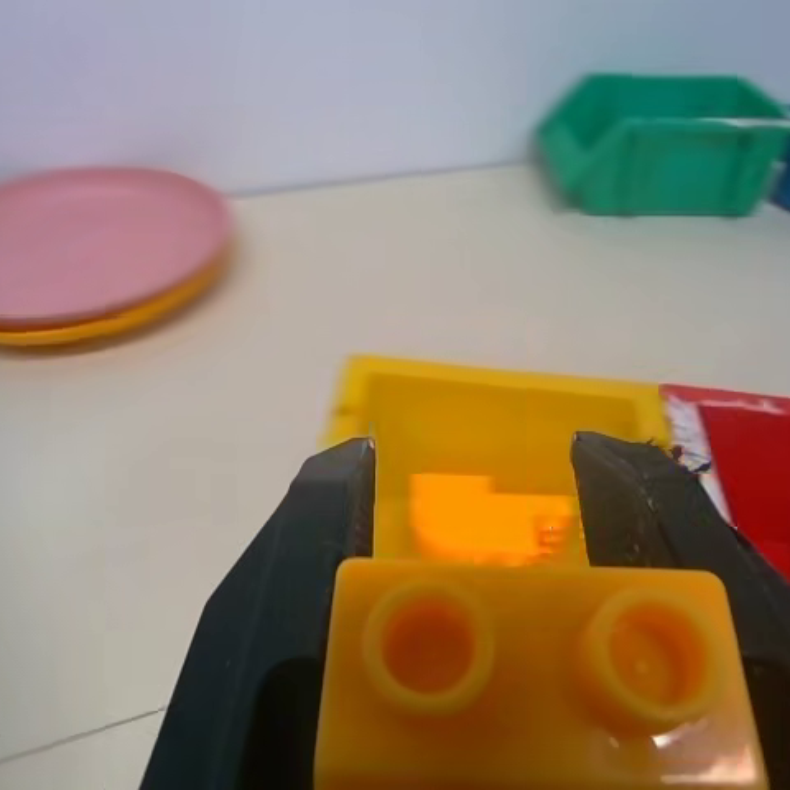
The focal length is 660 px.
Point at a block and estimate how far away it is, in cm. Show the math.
Position in the image: (474, 675)
Edges: (325, 674), (743, 674)
Apparent size = 743 - 325 = 418 px
Physical size ≈ 3.7 cm
Depth = focal length * physical size / apparent size = 660 * 3.7 / 418 = 5.8 cm
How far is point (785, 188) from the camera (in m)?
0.585
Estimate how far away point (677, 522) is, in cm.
7.2
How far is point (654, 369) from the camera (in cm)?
41.9
